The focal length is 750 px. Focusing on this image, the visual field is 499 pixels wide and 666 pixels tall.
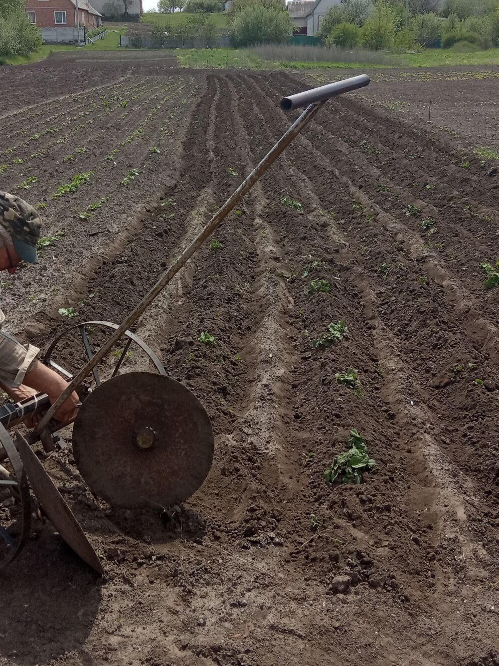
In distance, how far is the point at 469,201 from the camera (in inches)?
499

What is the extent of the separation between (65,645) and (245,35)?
79.0 metres

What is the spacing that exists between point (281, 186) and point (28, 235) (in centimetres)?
1081

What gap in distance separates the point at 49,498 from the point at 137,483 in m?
0.84

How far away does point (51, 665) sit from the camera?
3.55m

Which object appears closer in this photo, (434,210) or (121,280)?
(121,280)

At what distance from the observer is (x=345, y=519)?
188 inches

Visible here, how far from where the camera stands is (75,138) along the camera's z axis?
19.5 meters

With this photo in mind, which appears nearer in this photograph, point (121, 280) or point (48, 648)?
point (48, 648)

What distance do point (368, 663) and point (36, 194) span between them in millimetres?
11172

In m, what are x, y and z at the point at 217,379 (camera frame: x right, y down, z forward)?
(-0.27, 0.39, 6.32)

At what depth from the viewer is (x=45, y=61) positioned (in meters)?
60.2

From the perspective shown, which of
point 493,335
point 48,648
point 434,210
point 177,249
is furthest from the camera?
point 434,210

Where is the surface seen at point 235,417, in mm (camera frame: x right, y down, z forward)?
(-116, 647, 5868)

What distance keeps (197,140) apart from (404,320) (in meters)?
13.0

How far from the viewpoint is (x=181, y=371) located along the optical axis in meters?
6.42

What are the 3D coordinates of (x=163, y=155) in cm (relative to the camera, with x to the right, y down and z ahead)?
(-204, -420, 1745)

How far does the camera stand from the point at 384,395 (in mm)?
6331

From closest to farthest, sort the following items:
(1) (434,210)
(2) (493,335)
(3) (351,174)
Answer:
(2) (493,335) → (1) (434,210) → (3) (351,174)

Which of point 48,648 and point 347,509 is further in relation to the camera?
point 347,509

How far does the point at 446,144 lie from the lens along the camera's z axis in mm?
18178

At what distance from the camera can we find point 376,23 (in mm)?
69377

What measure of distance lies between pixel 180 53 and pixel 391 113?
50.6 m
